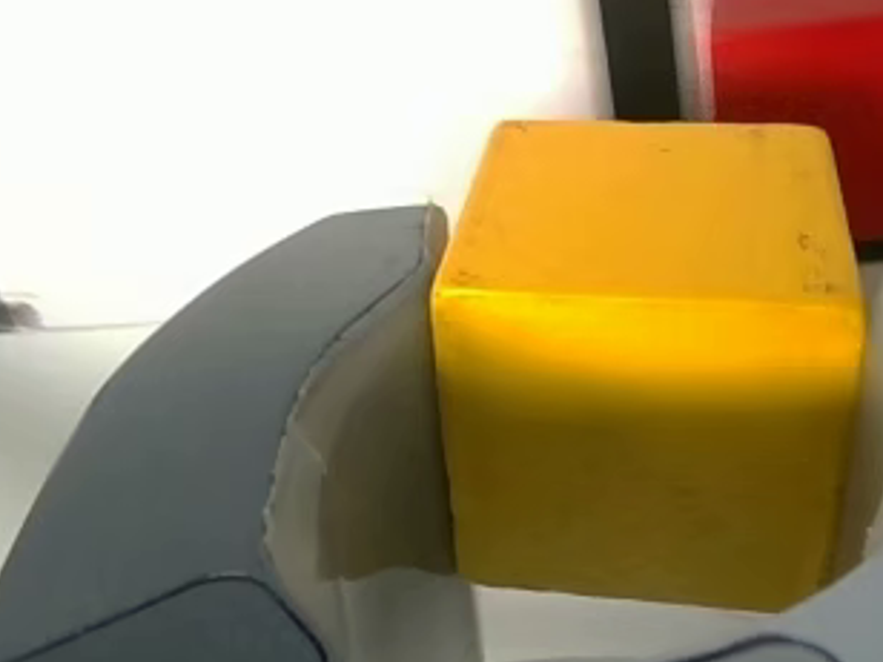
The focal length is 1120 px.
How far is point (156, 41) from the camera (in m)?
0.250
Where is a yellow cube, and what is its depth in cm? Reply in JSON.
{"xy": [649, 359], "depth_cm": 10.1}
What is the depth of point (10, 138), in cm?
27.1
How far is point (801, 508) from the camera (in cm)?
10.7
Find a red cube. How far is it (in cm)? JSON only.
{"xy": [829, 58], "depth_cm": 17.7}
